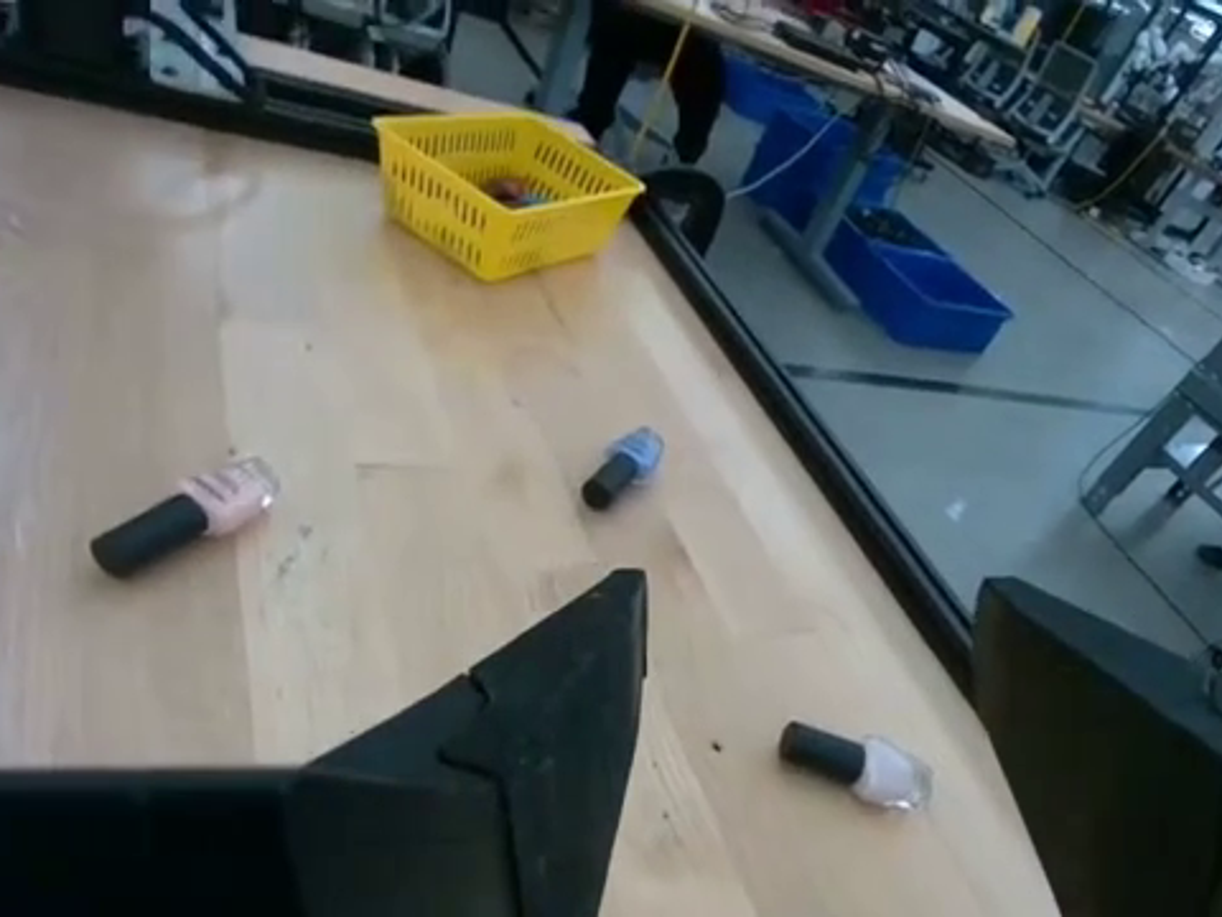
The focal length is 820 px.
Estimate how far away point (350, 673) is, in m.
0.276
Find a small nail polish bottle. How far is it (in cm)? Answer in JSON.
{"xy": [220, 497], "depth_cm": 28.8}
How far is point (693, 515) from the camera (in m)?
0.419
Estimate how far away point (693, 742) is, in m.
0.313
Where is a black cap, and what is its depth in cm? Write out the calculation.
Location: (813, 750)
Edge pixels: (780, 736), (863, 768)
Size in the image = √((863 - 780)² + (768 - 736)²) = 89 px
Real size ≈ 3.5 cm
Distance from the camera = focal length × real size / size in the image = 820 × 3.5 / 89 = 32.2 cm
